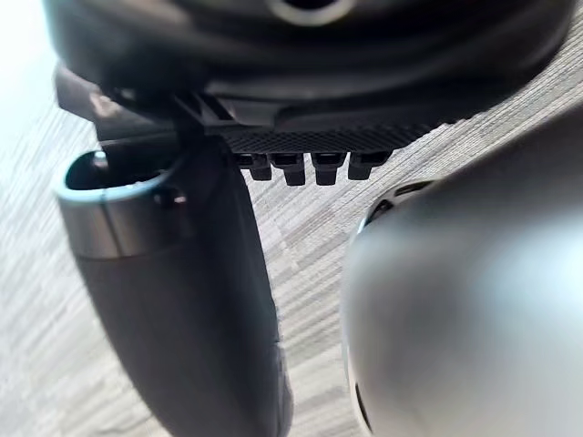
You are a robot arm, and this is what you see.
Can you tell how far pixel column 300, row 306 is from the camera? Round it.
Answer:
about 0.68m
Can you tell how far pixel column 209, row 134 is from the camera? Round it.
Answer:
about 0.06m
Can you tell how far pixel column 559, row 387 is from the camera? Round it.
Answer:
about 0.09m
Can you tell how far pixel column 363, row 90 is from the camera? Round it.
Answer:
about 0.06m
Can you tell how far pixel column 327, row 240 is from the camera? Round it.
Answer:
about 0.66m
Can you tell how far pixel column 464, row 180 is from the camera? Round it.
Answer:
about 0.11m
